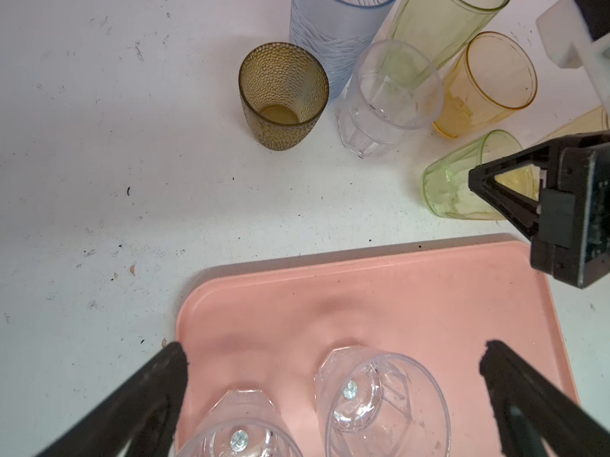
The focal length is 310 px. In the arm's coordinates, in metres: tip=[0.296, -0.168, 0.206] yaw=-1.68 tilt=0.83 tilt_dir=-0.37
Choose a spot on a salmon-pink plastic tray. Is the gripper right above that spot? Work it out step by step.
Salmon-pink plastic tray: pixel (424, 304)
Going straight down, the gripper lands at: (271, 323)
Error right in the image ~ 0.151 m
Error up in the image ~ 0.012 m
Image right, in the arm's axes = (cos(yaw), sin(yaw)) = (cos(-1.68), sin(-1.68)) = (-0.109, -0.994)
Image up, in the arm's axes = (-sin(yaw), cos(yaw)) = (0.994, -0.109)
Move = error right * image right + error up * image up = 0.151 * (-0.109, -0.994) + 0.012 * (0.994, -0.109) = (-0.005, -0.151) m
Target = tip + move = (0.296, -0.168) + (-0.005, -0.151) = (0.291, -0.319) m
Distance to move = sqrt((-0.005)**2 + (-0.151)**2) = 0.151 m
Lined up (within 0.02 m)? 0.151 >= 0.02, so no
